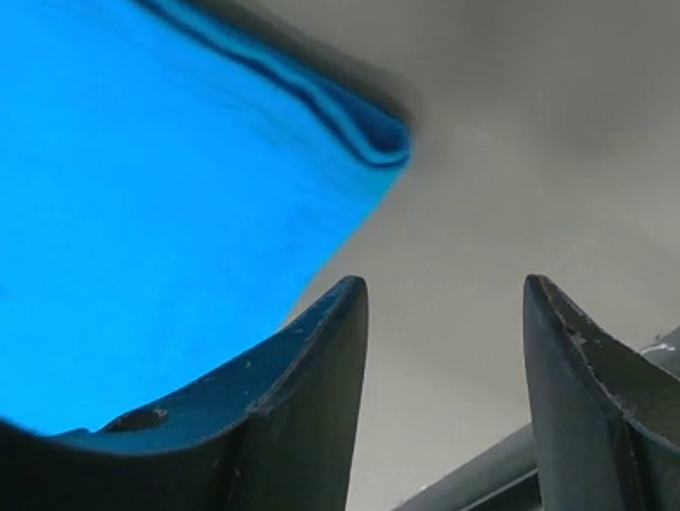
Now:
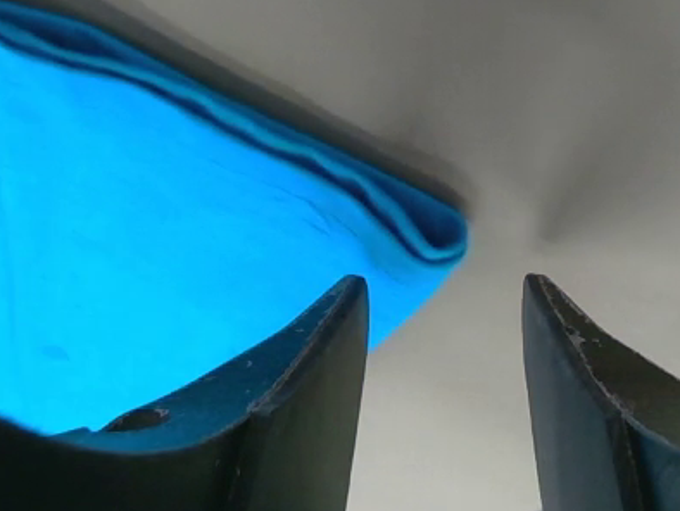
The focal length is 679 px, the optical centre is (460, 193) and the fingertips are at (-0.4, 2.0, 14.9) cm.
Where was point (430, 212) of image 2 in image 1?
[375, 118]
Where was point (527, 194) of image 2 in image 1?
[468, 112]
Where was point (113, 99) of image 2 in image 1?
out of view
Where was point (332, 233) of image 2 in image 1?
[278, 141]
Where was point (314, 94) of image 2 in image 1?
out of view
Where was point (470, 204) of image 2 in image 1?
[413, 115]
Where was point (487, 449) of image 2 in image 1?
[427, 391]
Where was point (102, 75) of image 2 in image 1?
out of view
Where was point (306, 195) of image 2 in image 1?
[256, 101]
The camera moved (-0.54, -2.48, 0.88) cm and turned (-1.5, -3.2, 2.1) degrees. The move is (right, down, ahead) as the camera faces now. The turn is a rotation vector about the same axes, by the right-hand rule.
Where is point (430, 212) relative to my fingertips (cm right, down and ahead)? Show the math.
In image 1: (375, 118)
Lens distortion: small
With the camera's turn undone = (375, 118) rotated by (1.5, 3.2, -2.1) degrees = (410, 103)
Disparity in y = 103 − 212 = -109 px
Pixels from centre = 103 − 193 = -90 px
Depth = (focal length × move down − pixels from centre × move ahead) ÷ disparity = (679 × (-2.48) − (-90) × 0.88) ÷ (-109) = (-1683.92 − (-79.2)) ÷ (-109) = -1604.72 ÷ (-109) = 14.7 cm
Right of the camera = (x − centre x) × depth ÷ focal length = (430 − 460) × 14.7 ÷ 679 = -0.6 cm
Down from the camera = (y − centre y) × depth ÷ focal length = (212 − 193) × 14.7 ÷ 679 = 0.4 cm
Offset = (right, down, depth) − fingertips = (-0.6, 0.4, 14.7) − (-0.4, 2.0, 14.9) = (-0.2, -1.6, -0.2) cm
Between the fingers? maybe
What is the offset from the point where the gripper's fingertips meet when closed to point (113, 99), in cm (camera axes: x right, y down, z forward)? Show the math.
In image 1: out of view, so can't triangulate
Depth by eye ≈ 14.2 cm
Right of the camera = (x − centre x) × depth ÷ focal length = (113 − 460) × 14.2 ÷ 679 = -7.3 cm
Down from the camera = (y − centre y) × depth ÷ focal length = (99 − 193) × 14.2 ÷ 679 = -2.0 cm
Offset = (right, down, depth) − fingertips = (-7.3, -2.0, 14.2) − (-0.4, 2.0, 14.9) = (-6.9, -4.0, -0.7) cm
Between the fingers? no
